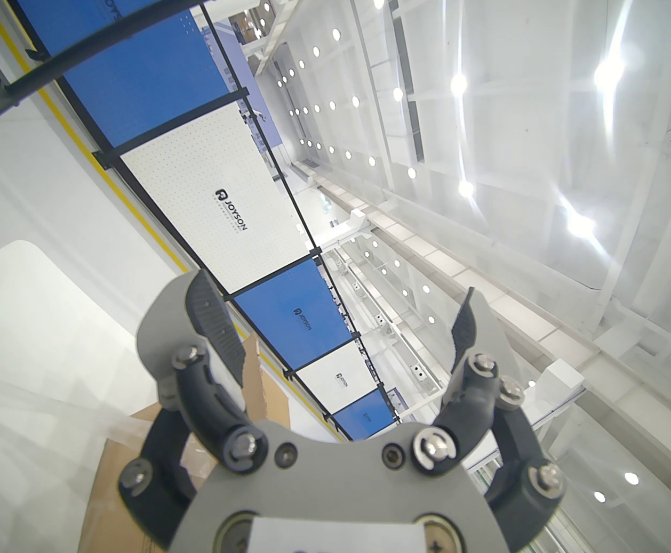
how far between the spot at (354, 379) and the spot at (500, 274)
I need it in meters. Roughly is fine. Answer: 4.9 meters
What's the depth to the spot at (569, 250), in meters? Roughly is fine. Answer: 4.9 meters
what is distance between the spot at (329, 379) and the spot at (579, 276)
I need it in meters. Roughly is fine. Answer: 5.5 meters
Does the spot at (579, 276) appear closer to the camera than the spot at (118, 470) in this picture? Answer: nope
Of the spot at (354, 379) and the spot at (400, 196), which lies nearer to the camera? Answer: the spot at (354, 379)
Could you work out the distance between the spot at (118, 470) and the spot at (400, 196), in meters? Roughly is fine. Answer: 8.5 meters
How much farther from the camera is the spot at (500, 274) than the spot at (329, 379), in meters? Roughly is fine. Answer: 2.6 meters
